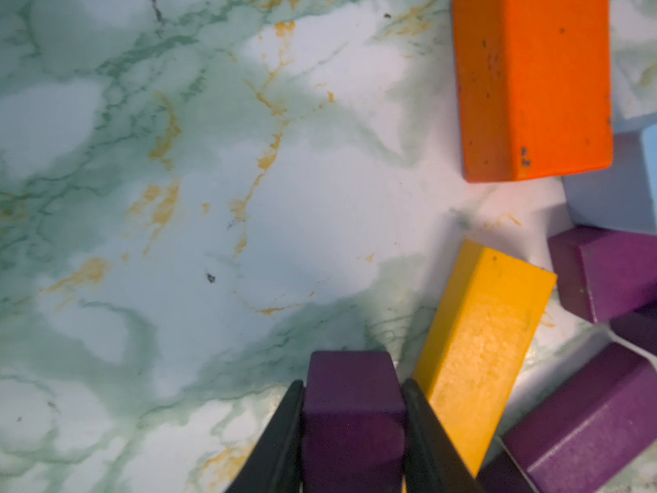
**Depth reading at point (604, 78), in inches?**
Approx. 2.8 inches

**What is the Euclidean distance between point (559, 83) and point (502, 240), in inches?**
Approx. 2.0 inches

**Is it the case that point (402, 297) is closer to the camera than point (590, 51)? (yes/no)**
No

**Could you estimate how far point (502, 240) is from the camera, in inches?**
Approx. 4.2 inches

**Say which is nearer to the lens: point (559, 83) or point (359, 70).**
Point (559, 83)

**How far back from the lens is point (483, 150), in inches?**
Approx. 3.4 inches

